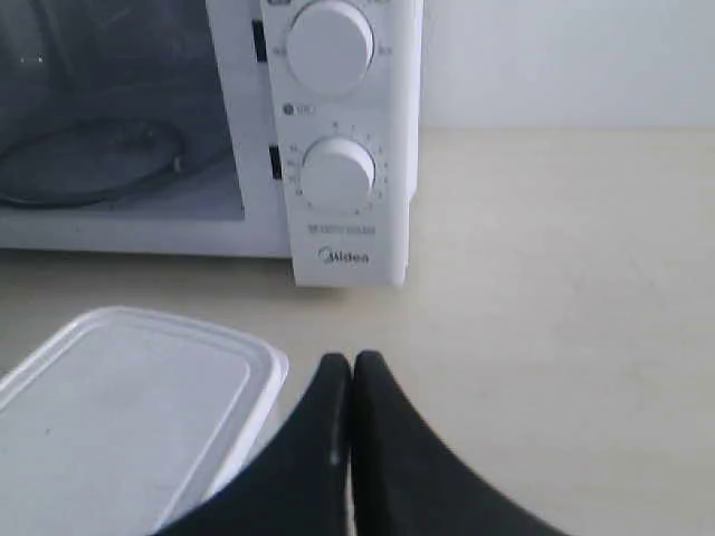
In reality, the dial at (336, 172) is 4.3 cm wide.
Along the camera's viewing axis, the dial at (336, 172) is 33.2 cm out.
